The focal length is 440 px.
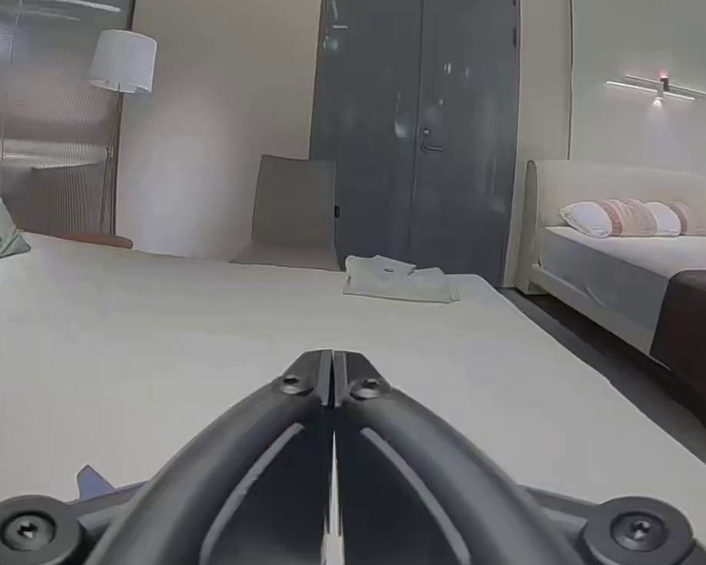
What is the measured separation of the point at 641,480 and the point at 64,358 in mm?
850

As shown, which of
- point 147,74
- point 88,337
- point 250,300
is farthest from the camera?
point 147,74

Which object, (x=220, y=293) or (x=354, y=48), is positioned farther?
(x=354, y=48)

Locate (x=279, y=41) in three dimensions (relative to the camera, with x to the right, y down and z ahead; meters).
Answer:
(-0.498, -1.576, 2.549)

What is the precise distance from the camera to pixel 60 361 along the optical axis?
0.617 meters

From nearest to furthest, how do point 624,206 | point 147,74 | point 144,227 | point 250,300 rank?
point 250,300 → point 147,74 → point 624,206 → point 144,227

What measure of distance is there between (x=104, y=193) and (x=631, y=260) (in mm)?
3108

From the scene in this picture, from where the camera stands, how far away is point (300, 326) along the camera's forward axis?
923 millimetres

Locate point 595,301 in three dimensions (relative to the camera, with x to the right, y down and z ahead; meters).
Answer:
(1.264, 0.161, 2.094)

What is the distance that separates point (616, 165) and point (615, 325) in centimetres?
154.2

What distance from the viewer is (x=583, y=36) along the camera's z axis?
2613mm

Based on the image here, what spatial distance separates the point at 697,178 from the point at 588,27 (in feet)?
5.084

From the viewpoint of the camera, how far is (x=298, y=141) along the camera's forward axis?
274.9 cm

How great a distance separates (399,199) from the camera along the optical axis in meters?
2.916

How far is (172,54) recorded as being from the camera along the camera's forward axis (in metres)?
2.504

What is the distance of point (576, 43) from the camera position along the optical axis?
8.617 ft

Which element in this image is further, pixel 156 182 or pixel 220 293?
pixel 156 182

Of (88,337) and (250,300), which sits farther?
(250,300)

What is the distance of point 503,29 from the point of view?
102.85 inches

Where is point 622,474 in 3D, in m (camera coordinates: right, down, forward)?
(0.332, 0.265, 0.467)

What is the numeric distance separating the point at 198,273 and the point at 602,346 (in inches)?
77.21

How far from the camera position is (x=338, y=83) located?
8.733 ft

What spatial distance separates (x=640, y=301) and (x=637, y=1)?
8.764ft
